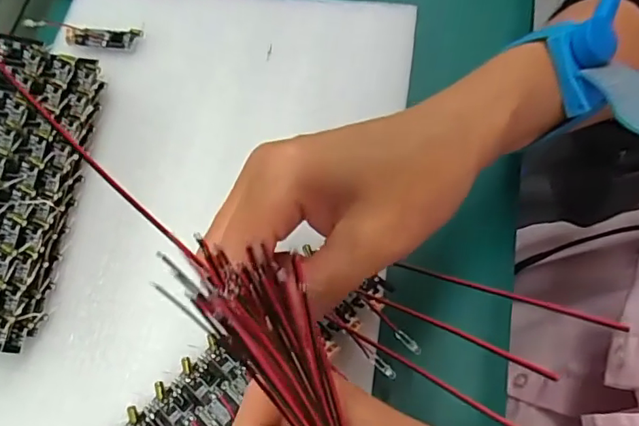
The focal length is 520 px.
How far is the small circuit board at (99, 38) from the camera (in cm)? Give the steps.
Opposite edges: (64, 34), (142, 37)
Physical size ~ 4.7 cm
Apparent size = sqrt((142 - 64)**2 + (37 - 34)**2) = 78 px
Distance from the camera = focal length * physical size / apparent size = 520 * 4.7 / 78 = 31.3 cm
